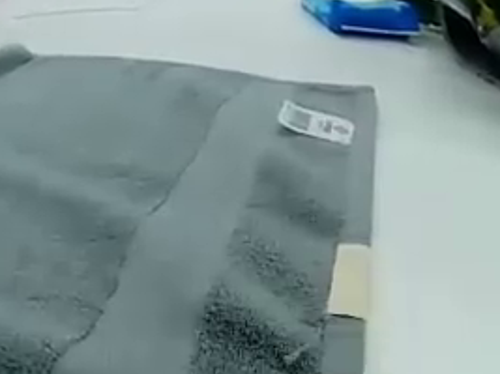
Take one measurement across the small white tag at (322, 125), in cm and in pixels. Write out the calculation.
Actual size ~ 5.0 cm
Endpoints: (280, 112), (353, 136)
Size in the image = sqrt((353 - 280)**2 + (136 - 112)**2) = 77 px
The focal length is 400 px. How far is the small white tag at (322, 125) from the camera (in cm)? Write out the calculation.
Distance = focal length * actual size / size in the image = 400 * 5.0 / 77 = 26.0 cm
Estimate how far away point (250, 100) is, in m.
0.261
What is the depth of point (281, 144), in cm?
22.3
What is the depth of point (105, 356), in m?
0.121
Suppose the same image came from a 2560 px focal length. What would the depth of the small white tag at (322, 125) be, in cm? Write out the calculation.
Distance = focal length * actual size / size in the image = 2560 * 5.0 / 77 = 166.2 cm
